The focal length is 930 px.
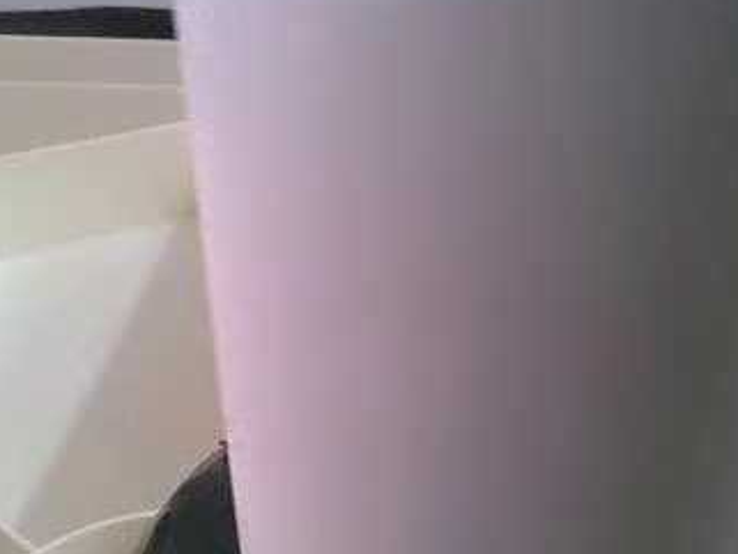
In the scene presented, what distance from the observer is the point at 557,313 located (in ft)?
0.158

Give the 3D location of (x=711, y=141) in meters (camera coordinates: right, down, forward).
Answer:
(0.016, -0.006, 0.044)

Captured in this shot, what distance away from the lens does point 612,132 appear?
0.044 metres

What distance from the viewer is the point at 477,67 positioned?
1.77 inches

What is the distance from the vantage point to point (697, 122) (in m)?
0.044

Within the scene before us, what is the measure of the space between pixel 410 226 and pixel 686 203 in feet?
0.046

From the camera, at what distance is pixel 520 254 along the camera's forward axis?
0.048 metres

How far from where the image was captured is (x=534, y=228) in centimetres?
4.7

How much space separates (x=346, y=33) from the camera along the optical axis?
0.047m

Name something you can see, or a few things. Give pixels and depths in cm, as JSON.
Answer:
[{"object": "leg", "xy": [580, 283], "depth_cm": 4.7}]

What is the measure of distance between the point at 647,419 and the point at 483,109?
19 mm

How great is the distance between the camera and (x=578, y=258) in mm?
47

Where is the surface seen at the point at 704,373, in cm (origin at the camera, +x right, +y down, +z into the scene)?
(1.8, 0.5, 4.8)
